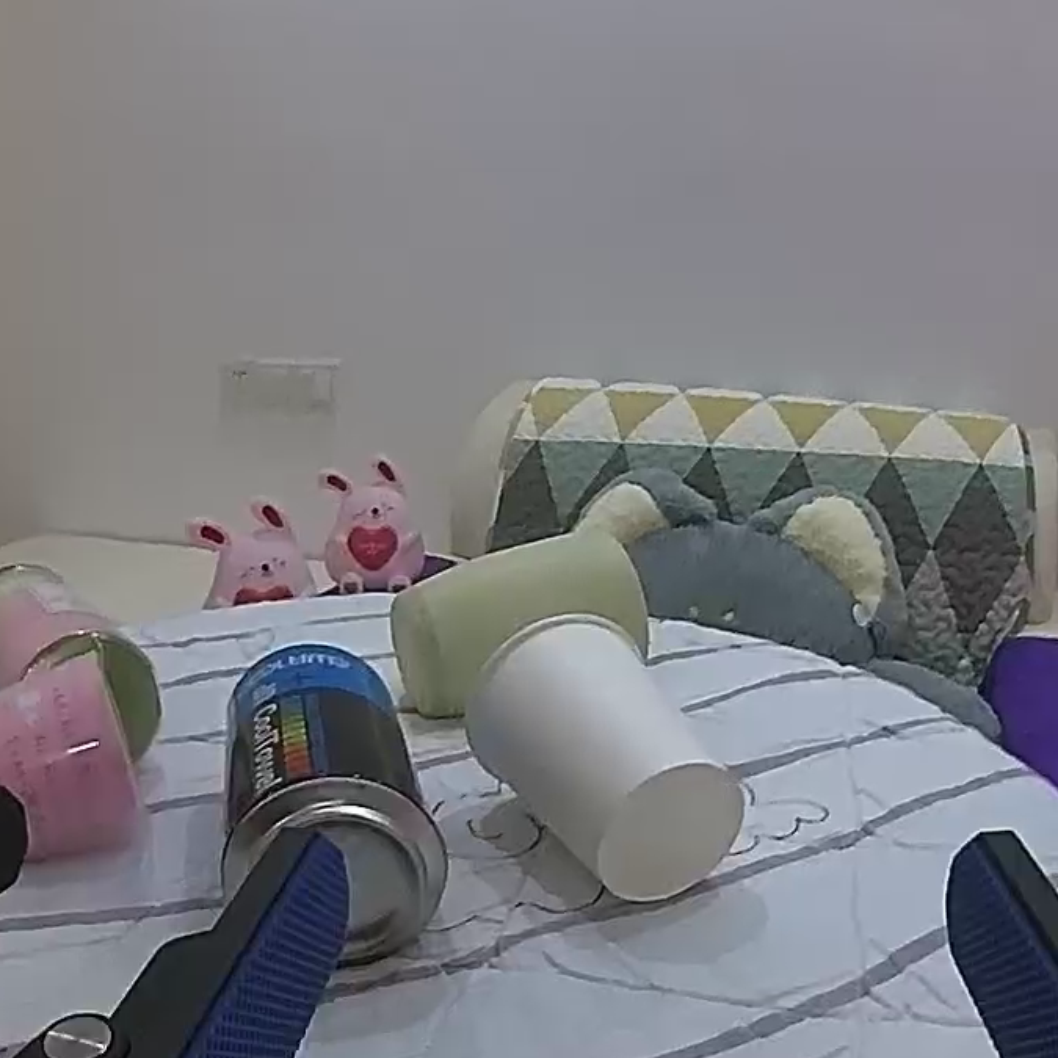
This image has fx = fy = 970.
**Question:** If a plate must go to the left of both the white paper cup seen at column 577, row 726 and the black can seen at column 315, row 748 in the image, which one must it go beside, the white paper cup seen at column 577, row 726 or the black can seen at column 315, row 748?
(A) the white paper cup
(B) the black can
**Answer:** B

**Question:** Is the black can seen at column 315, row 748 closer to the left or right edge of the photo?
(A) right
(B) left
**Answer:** B

